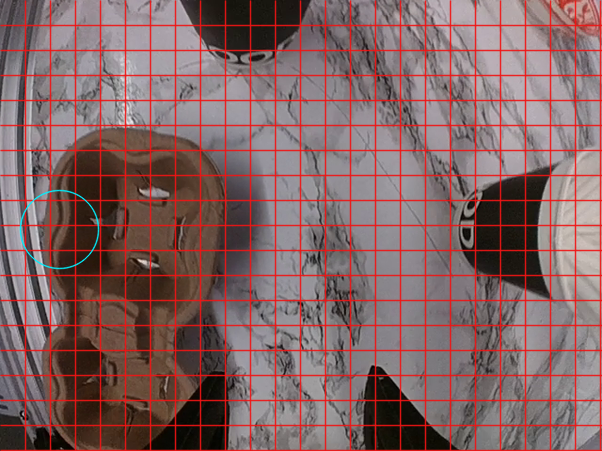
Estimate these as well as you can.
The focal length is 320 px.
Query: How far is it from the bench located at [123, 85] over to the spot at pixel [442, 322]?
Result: 0.286 metres
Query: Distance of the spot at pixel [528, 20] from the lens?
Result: 0.228 metres
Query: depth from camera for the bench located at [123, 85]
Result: 0.189 metres
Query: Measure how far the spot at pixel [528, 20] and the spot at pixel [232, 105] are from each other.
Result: 0.314 metres
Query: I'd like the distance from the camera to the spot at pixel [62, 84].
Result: 0.183 metres
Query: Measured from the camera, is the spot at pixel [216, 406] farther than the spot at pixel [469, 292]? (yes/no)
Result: No
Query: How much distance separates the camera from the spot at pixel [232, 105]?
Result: 0.198 metres
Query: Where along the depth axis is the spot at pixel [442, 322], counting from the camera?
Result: 0.218 metres
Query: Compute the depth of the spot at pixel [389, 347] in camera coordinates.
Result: 0.213 metres
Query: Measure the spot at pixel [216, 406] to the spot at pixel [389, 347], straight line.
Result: 0.166 metres
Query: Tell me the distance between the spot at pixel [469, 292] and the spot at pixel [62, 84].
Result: 0.346 metres
